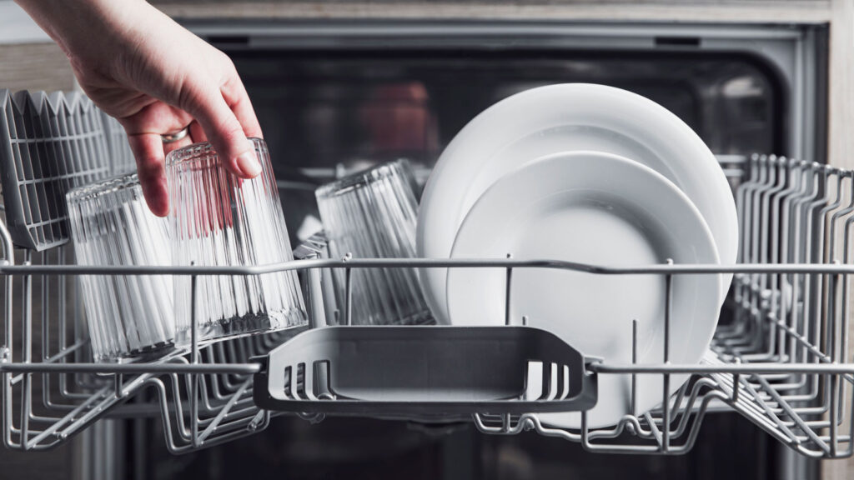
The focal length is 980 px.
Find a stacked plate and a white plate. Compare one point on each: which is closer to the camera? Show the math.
Stacked plate: at (582, 217), depth ≈ 58.7 cm
White plate: at (567, 132), depth ≈ 64.9 cm
Compare the depths: 58.7 < 64.9
Closer to the camera: stacked plate
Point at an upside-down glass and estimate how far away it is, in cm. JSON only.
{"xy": [229, 241], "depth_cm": 55.8}
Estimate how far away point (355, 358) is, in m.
0.516
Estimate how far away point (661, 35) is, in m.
0.776
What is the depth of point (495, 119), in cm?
64.7
